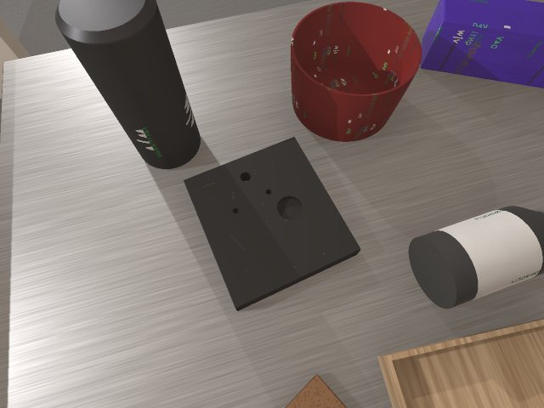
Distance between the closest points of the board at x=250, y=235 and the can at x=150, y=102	2 centimetres
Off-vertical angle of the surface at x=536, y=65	0°
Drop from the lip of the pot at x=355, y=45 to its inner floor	6 centimetres
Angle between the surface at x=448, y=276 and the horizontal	89°
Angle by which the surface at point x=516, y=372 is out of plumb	90°
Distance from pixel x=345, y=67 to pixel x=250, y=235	19 centimetres
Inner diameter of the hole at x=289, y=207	2 centimetres
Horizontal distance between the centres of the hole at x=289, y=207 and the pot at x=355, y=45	13 centimetres
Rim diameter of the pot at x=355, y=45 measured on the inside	10 centimetres
